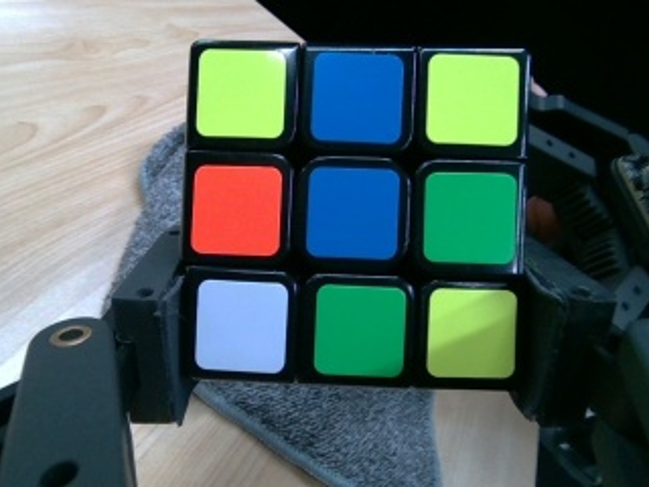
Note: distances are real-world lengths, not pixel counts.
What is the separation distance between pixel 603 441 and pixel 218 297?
6.7 cm

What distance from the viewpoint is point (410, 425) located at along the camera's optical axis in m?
0.232

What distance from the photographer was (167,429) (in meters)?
0.174

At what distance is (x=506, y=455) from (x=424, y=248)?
0.789 ft

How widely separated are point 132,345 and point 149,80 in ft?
0.986

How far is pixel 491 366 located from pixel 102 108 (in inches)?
11.06

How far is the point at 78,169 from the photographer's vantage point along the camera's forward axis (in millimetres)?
233

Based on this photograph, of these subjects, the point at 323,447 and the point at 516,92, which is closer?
the point at 516,92

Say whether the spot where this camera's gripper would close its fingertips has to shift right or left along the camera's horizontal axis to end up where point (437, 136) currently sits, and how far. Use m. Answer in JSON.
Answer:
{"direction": "right", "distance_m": 0.018}

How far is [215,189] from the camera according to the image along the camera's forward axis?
0.080 m

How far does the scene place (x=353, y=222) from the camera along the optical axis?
0.081m

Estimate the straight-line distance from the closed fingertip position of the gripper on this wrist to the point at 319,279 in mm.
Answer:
33

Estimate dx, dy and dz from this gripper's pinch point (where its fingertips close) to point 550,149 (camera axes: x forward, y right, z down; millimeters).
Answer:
(47, 78, -41)

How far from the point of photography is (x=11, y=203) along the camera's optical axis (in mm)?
199

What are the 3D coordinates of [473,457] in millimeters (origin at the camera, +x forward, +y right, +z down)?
(253, 83, 120)

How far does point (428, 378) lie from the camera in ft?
0.268

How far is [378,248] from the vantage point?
8.1 centimetres

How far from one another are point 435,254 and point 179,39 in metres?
0.382

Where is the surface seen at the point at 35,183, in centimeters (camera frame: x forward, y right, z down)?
(21.3, -14.7, -3.0)

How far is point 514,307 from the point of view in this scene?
8.0 centimetres

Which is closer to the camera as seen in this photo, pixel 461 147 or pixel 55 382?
pixel 55 382

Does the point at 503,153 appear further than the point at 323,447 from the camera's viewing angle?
No

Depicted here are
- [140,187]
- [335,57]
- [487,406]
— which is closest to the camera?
[335,57]

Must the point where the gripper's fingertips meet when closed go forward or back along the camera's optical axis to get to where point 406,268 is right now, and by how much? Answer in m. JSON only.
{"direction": "back", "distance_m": 0.032}

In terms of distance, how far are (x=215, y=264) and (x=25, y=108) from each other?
234 millimetres

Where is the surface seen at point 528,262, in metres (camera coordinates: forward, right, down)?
(0.084, 0.038, 0.004)

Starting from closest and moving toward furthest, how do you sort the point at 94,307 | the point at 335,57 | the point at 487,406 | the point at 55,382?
the point at 55,382
the point at 335,57
the point at 94,307
the point at 487,406
